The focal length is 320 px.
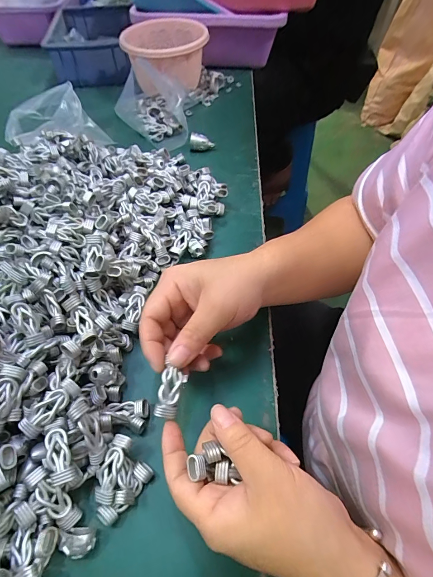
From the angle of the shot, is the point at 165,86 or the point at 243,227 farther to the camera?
the point at 165,86

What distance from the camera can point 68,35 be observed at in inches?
28.31

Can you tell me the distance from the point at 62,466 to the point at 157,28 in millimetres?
698

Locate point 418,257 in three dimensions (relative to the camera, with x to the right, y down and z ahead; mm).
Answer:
(132, -19, 221)

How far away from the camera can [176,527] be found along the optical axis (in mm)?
208

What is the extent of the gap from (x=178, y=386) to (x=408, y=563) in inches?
6.46

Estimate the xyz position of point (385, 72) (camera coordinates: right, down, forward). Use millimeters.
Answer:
(838, -1067, 1772)

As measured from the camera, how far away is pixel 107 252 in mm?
328

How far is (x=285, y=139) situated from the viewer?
108.2 centimetres

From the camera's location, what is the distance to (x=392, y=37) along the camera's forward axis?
1.680 meters

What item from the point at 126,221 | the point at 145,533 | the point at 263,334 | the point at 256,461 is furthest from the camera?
the point at 126,221

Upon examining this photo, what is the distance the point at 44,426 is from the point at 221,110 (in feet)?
1.946

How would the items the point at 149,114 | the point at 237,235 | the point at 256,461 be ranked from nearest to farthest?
1. the point at 256,461
2. the point at 237,235
3. the point at 149,114

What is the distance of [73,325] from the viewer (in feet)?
0.880

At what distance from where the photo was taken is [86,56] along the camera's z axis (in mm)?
626

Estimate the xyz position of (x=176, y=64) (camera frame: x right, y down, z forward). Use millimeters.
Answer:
(-66, -357, 559)

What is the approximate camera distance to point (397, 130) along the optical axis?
183.5 centimetres

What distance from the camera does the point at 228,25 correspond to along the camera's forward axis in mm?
612

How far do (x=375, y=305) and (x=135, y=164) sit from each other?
337 millimetres

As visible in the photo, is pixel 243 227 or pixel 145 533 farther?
pixel 243 227

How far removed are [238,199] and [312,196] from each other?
151.5cm

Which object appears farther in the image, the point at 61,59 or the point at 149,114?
the point at 61,59

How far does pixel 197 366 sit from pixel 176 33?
63.2 cm
